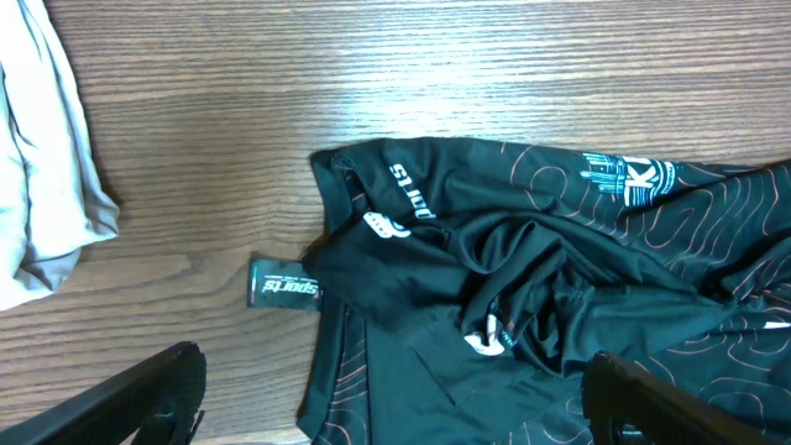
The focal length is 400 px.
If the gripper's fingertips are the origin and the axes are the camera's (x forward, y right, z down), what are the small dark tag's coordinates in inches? (5.9, -2.7, 0.2)
